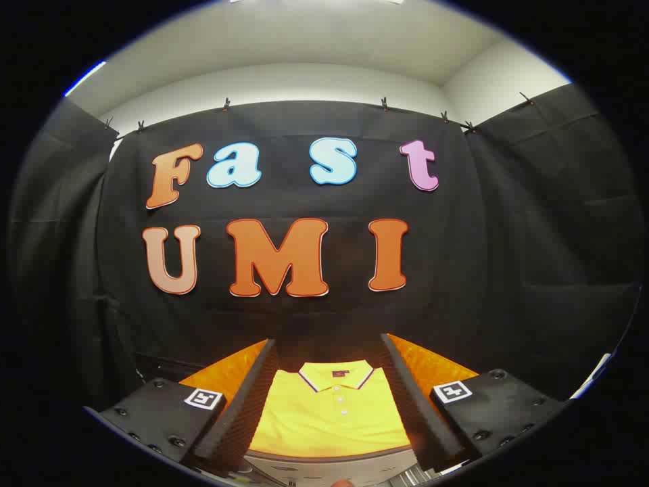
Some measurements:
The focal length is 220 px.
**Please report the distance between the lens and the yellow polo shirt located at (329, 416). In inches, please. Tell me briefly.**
It's 10.7 in away.

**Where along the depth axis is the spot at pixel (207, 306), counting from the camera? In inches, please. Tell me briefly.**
30.2 in from the camera.

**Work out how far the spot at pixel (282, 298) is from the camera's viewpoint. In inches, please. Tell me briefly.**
It's about 31.7 in away.

